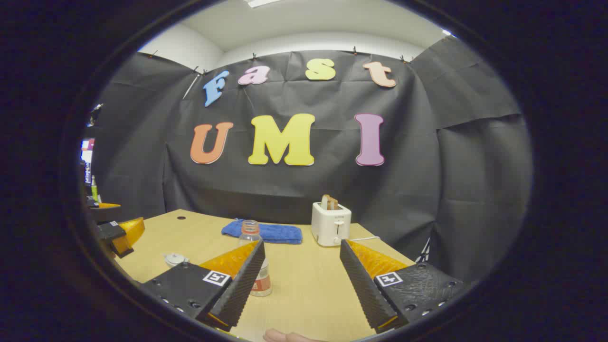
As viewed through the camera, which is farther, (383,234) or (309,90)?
(309,90)

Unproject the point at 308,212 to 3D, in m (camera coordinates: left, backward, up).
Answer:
(-0.019, -0.773, -0.225)

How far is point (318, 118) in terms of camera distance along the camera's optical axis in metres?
0.770

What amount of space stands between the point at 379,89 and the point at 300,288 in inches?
42.90

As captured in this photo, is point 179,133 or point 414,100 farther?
point 179,133

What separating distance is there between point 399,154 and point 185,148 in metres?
1.390

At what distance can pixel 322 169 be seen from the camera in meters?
0.755

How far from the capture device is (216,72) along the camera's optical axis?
3.047ft

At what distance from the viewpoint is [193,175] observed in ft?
2.721

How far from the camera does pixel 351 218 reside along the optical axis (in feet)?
2.535

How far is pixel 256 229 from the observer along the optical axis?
24.7cm

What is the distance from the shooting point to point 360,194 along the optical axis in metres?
0.748

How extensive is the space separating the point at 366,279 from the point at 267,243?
0.558m

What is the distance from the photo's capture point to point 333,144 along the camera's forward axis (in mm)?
749

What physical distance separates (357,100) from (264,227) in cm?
89.2

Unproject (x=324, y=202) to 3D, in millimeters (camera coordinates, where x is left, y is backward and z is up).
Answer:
(-83, -657, -140)

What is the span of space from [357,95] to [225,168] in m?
0.909

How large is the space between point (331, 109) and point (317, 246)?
2.535 feet

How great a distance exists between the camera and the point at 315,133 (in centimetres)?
76.7

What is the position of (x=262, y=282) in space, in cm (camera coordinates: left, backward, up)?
(9.1, -23.4, -25.9)
